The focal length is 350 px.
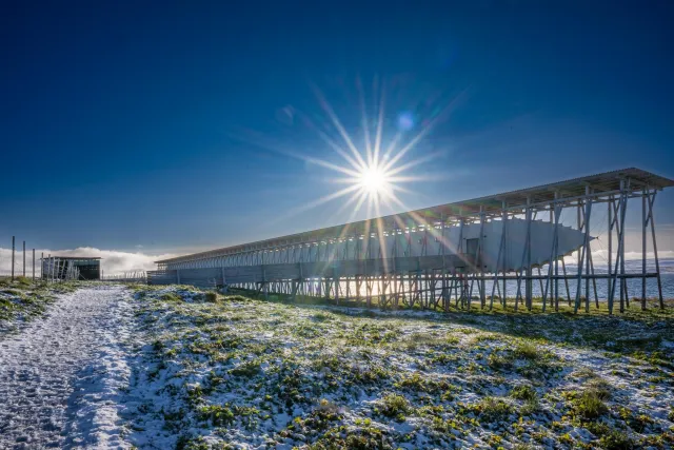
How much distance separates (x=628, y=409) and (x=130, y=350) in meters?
12.4

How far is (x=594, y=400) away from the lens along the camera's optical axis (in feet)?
25.5

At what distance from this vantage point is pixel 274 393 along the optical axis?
762cm

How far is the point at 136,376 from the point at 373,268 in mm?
21983

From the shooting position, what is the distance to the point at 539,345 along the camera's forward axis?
1236 centimetres

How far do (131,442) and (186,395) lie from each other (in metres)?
1.59

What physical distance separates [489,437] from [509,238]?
2563 centimetres

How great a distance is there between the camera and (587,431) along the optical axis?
7102mm

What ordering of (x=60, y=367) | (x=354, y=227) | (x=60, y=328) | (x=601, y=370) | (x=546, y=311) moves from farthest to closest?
(x=354, y=227) > (x=546, y=311) > (x=60, y=328) > (x=601, y=370) > (x=60, y=367)

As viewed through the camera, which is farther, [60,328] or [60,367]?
[60,328]

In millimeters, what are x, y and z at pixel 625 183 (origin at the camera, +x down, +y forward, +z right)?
(-2772, 23672, 19437)

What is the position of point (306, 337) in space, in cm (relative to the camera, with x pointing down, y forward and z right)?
(386, 1201, -103)

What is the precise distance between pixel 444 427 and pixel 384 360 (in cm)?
304

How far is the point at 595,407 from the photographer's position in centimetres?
763

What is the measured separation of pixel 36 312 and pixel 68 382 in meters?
9.02

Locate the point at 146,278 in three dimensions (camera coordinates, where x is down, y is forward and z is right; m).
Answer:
(5.71, 37.31, -20.22)

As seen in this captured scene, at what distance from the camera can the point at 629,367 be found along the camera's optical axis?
10.1m

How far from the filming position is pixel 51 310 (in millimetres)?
14938

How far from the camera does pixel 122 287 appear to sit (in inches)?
1060

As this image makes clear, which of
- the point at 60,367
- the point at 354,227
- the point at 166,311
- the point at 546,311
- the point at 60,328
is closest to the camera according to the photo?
the point at 60,367

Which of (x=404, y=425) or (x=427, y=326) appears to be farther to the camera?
(x=427, y=326)

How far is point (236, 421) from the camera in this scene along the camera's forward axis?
654cm
